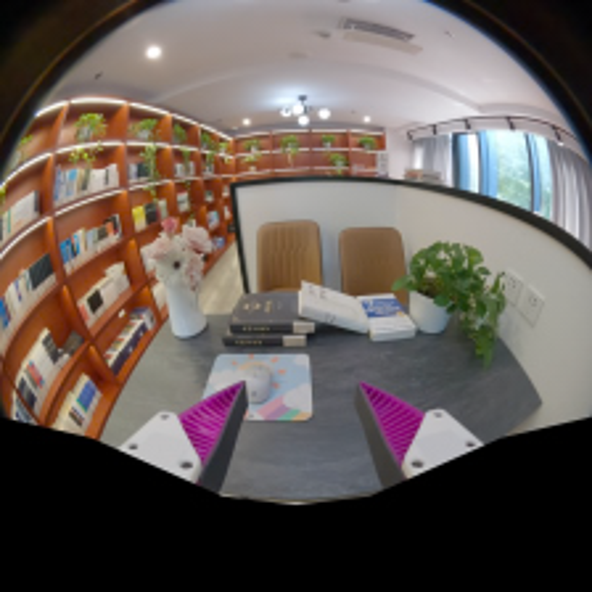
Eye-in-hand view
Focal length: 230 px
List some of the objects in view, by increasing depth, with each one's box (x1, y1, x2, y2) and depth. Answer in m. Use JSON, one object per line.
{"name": "green potted plant", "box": [391, 240, 505, 367], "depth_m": 0.454}
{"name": "colorful mouse pad", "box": [204, 354, 312, 420], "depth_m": 0.487}
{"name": "white computer mouse", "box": [238, 362, 272, 404], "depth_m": 0.492}
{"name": "white flower vase", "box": [410, 291, 449, 333], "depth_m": 0.585}
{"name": "black book", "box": [222, 330, 307, 346], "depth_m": 0.622}
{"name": "white book", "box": [299, 280, 370, 333], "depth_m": 0.635}
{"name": "white flower vase", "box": [166, 285, 206, 338], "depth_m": 0.653}
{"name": "black book", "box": [230, 291, 314, 336], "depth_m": 0.659}
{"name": "brown chair", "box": [338, 227, 410, 304], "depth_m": 1.235}
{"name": "brown chair", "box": [256, 219, 322, 291], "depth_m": 1.463}
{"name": "green potted plant", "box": [172, 124, 188, 145], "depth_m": 1.933}
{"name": "gray curtain", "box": [412, 135, 452, 185], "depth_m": 2.873}
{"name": "green potted plant", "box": [359, 135, 378, 151], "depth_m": 3.820}
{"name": "green potted plant", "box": [320, 135, 336, 148], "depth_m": 3.888}
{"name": "green potted plant", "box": [280, 135, 299, 166], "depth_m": 3.912}

